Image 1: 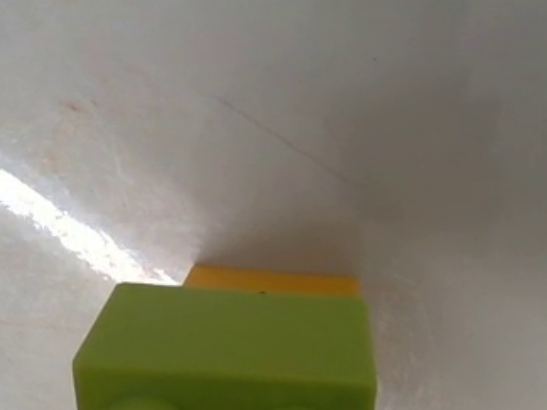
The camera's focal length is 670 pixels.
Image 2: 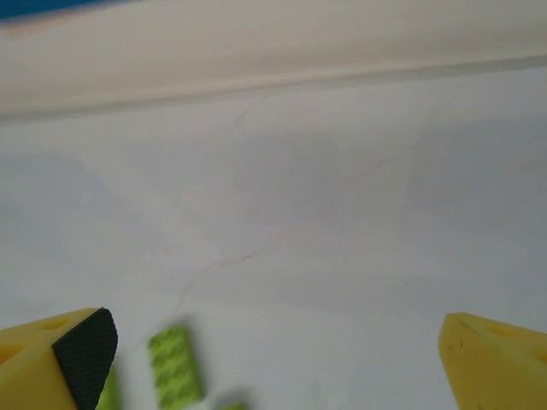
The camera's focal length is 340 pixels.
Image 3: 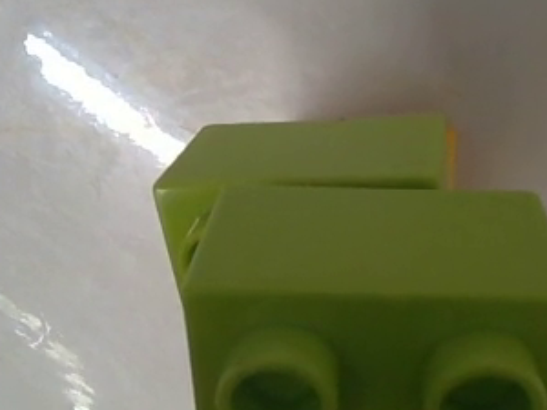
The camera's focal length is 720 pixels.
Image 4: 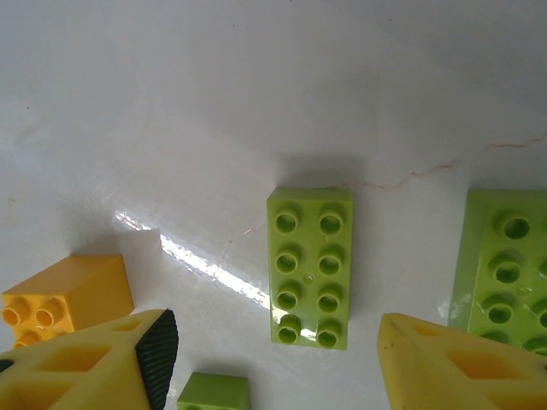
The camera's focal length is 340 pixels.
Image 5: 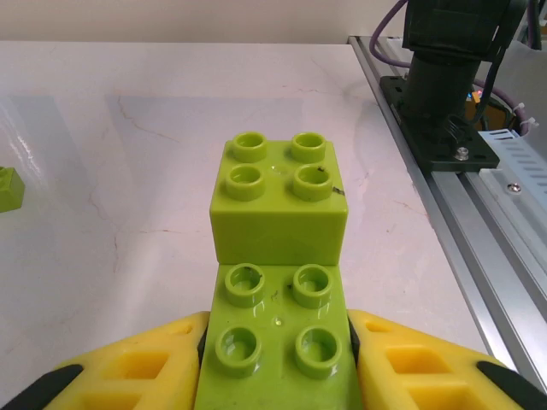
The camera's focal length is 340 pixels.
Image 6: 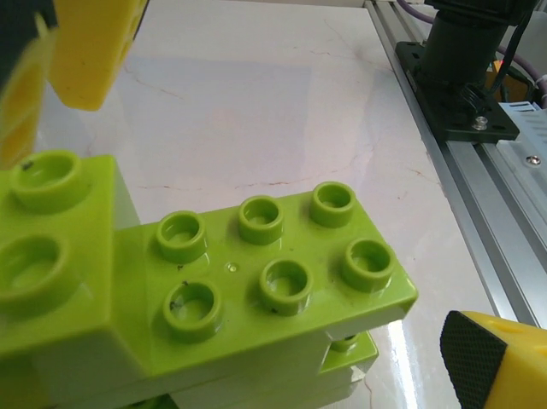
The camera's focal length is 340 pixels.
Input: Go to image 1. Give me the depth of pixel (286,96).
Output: Approx. 11.3 cm
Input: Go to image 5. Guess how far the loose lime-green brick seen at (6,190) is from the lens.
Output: Approx. 24.8 cm
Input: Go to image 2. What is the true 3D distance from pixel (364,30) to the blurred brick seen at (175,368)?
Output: Approx. 40.4 cm
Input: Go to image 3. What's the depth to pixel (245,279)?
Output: Approx. 6.3 cm
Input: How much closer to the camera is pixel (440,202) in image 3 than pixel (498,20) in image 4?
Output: 4.0 cm
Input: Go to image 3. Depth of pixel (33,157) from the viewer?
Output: Approx. 15.3 cm
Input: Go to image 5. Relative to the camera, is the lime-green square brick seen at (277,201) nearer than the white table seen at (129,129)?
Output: Yes
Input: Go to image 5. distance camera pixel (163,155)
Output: Approx. 31.5 cm
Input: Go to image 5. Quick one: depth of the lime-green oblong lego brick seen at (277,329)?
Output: Approx. 7.2 cm
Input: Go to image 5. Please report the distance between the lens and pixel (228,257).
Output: Approx. 8.4 cm
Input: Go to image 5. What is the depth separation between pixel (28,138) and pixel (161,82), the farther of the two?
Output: Approx. 10.6 cm
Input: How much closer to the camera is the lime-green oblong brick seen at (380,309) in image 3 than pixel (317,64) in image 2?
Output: 37.3 cm
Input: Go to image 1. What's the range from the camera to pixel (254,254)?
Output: Approx. 12.4 cm
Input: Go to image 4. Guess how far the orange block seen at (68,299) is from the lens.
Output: Approx. 13.5 cm
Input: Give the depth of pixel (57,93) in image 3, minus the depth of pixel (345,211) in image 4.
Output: 2.0 cm
